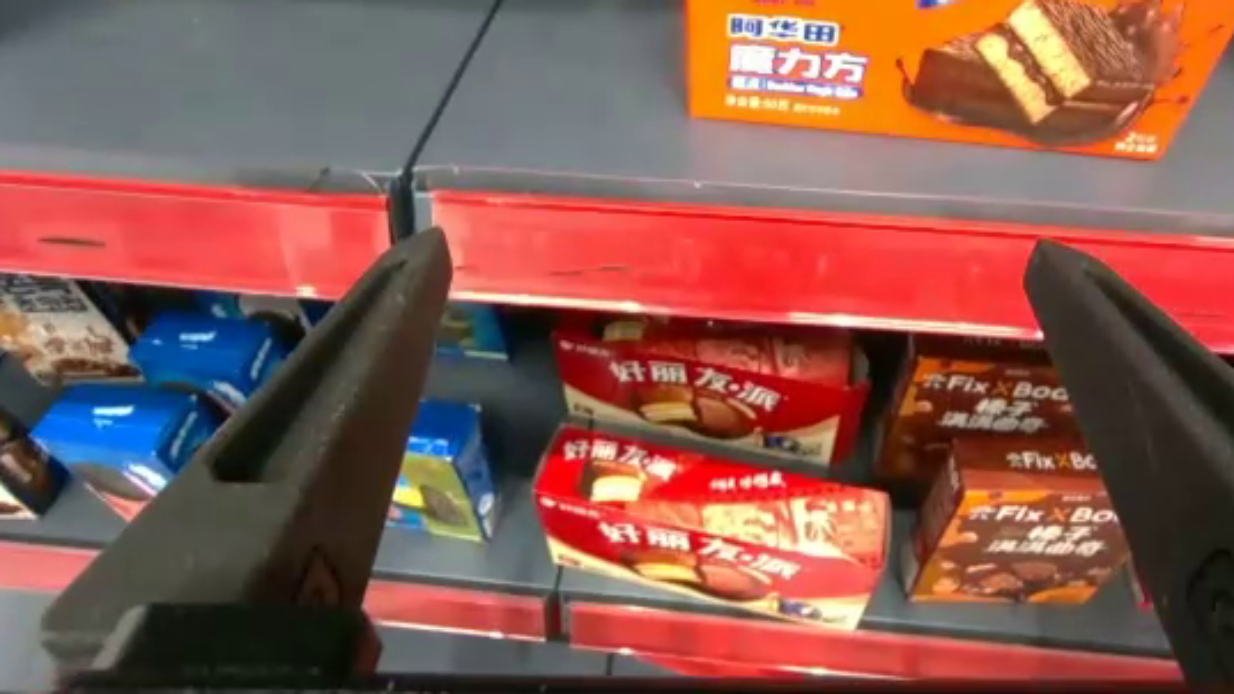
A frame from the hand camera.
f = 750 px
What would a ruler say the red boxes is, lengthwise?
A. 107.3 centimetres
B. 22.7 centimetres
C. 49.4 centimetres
B
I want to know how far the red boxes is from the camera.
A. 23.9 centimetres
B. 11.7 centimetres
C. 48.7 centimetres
C
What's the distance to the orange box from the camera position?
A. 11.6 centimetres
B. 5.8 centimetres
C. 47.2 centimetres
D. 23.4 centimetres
D
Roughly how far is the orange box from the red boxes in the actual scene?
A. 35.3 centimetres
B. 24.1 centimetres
A
